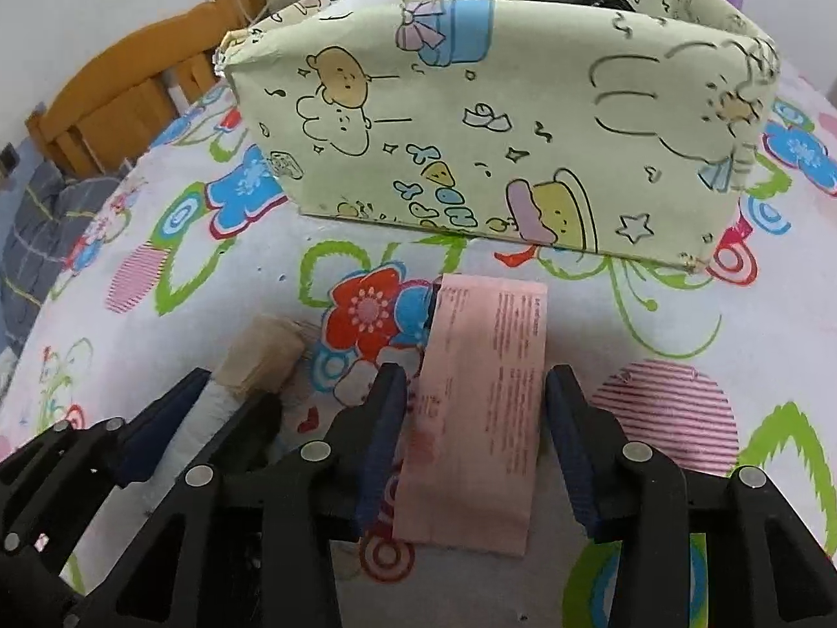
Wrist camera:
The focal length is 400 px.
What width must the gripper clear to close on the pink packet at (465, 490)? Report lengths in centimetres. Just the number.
3.7
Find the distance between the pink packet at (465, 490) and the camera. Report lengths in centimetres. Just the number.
10.1
